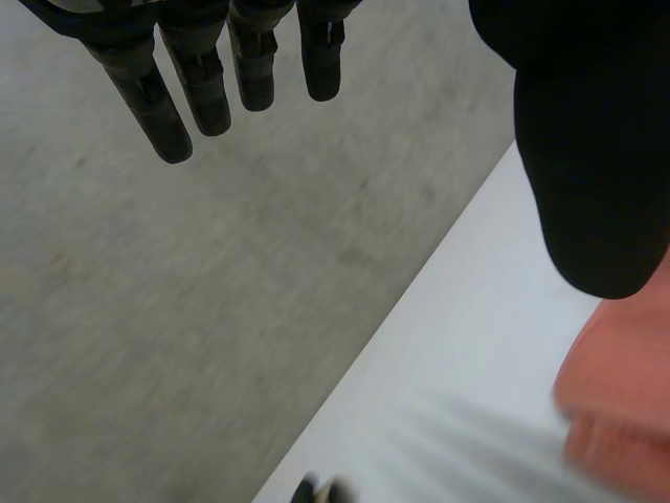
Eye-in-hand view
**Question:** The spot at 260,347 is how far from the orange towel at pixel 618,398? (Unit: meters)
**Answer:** 0.464

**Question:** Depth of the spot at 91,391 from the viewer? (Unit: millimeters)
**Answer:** 538

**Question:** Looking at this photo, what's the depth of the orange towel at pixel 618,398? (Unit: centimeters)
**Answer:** 24.6

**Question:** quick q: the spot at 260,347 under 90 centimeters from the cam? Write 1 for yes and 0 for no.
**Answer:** 1

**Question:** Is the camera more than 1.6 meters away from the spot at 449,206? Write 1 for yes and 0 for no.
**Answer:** 0

